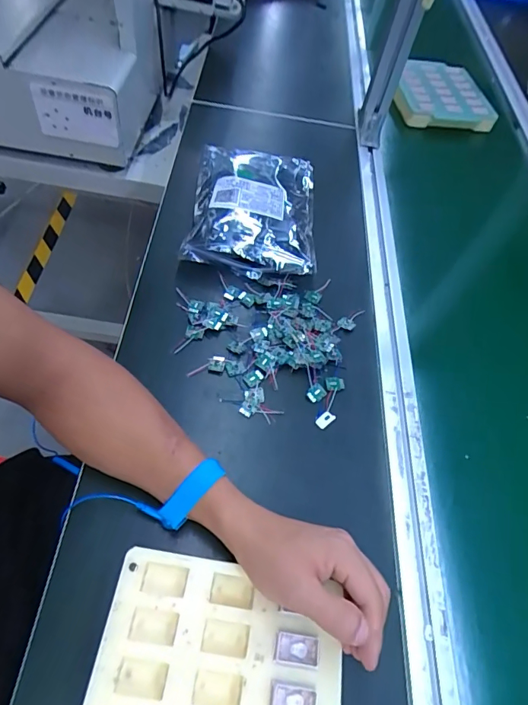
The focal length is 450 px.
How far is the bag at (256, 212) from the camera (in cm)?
62.7
